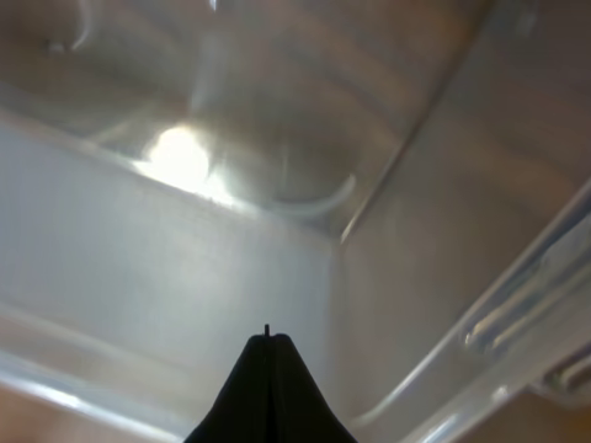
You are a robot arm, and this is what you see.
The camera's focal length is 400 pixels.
Q1. how far away is point (36, 92) from the camera in this shot
(1) 8.8 centimeters (2) 53.4 centimeters (3) 29.3 centimeters (4) 16.1 centimeters
A1. (4) 16.1 centimeters

Q2. How far back from the lens is point (118, 90)?
(1) 15.8 centimeters (2) 25.2 centimeters
A2. (1) 15.8 centimeters

Q3. Check whether the distance from the camera to point (419, 94) exceeds 8 centimeters.
(1) No (2) Yes
A3. (2) Yes

Q4. How much more distant from the viewpoint is point (557, 361) than point (213, 81)?
(1) 5.2 centimeters (2) 3.5 centimeters
A4. (1) 5.2 centimeters

Q5. Which of point (514, 51) and point (381, 182) is at the greater distance from the camera?
(1) point (381, 182) (2) point (514, 51)
A5. (1) point (381, 182)

Q6. Point (381, 182) and point (557, 361): distance?
(1) 8.0 centimeters (2) 13.1 centimeters (3) 21.6 centimeters
A6. (2) 13.1 centimeters

